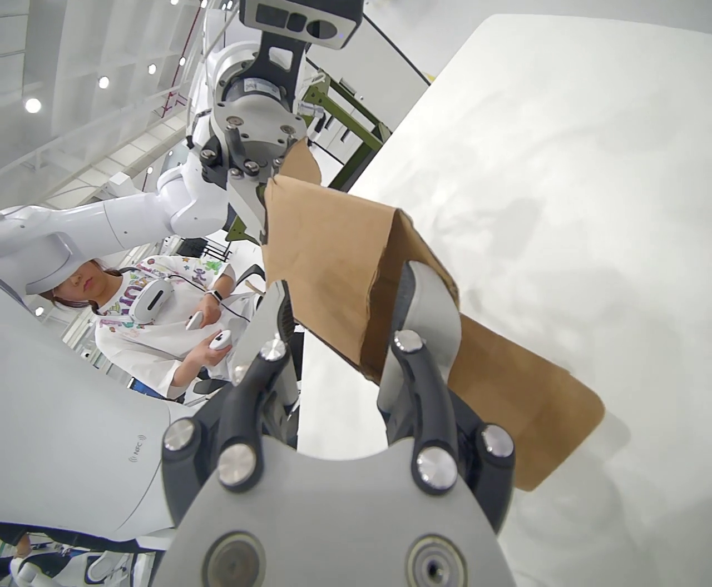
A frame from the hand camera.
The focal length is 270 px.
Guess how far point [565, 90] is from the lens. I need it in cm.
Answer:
approximately 23.1 cm
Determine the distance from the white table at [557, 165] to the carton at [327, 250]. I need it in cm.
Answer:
approximately 22.9 cm
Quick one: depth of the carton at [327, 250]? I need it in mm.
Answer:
approximately 129 mm
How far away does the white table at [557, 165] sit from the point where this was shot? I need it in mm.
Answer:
approximately 216 mm
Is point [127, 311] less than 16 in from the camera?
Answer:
no
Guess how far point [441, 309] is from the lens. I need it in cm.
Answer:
approximately 8.9 cm
